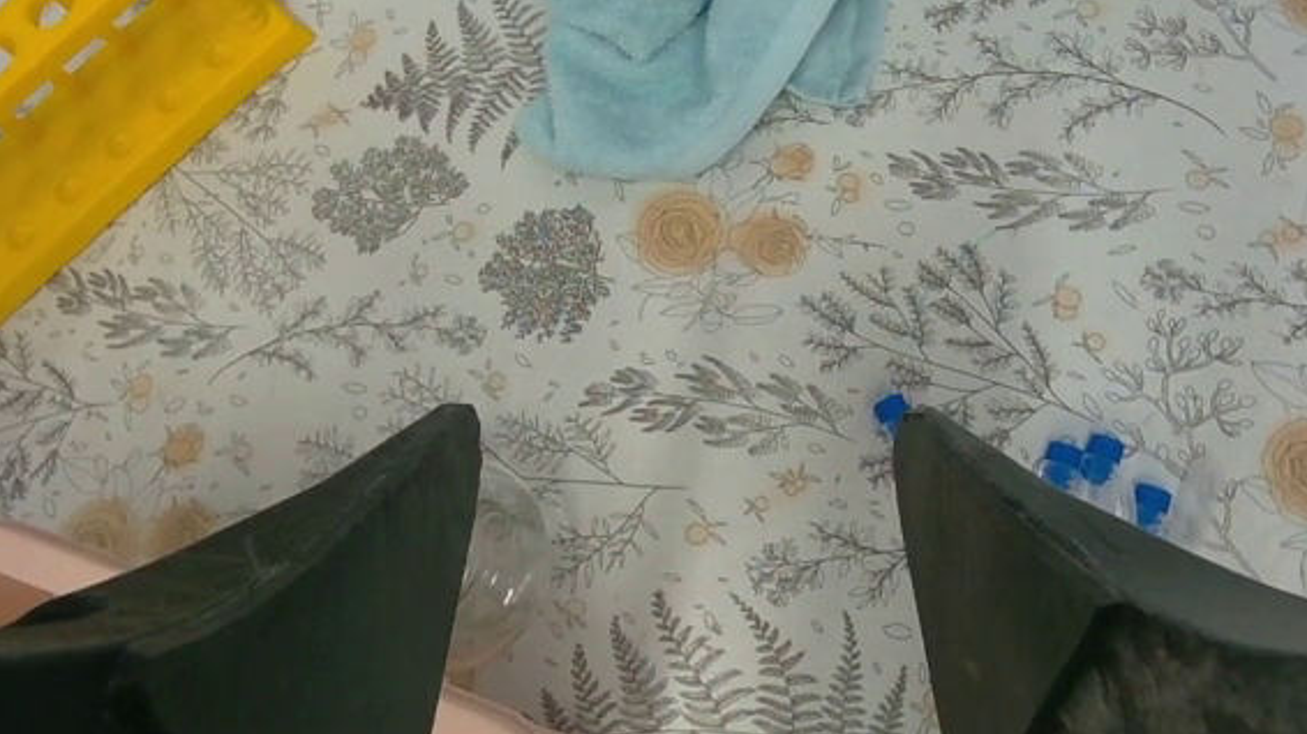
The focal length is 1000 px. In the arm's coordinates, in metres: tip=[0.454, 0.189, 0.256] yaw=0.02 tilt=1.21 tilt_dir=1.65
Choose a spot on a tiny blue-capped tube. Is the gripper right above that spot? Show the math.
Tiny blue-capped tube: at (1153, 499)
Where the gripper would land: (804, 563)
Gap right in the image ≈ 0.127 m
Gap up in the image ≈ 0.019 m
Image right, in the arm's axes = (cos(yaw), sin(yaw)) = (cos(0.02), sin(0.02)) = (1.000, 0.020)
Image up, in the arm's axes = (-sin(yaw), cos(yaw)) = (-0.020, 1.000)
Move = gap right × image right + gap up × image up = 0.127 × (1.000, 0.020) + 0.019 × (-0.020, 1.000) = (0.127, 0.022) m
Goal = tip + move = (0.454, 0.189) + (0.127, 0.022) = (0.581, 0.211) m
Length of the move = √(0.127² + 0.022²) = 0.129 m
Lined up (within 0.02 m)? 0.129 ≥ 0.02, so no
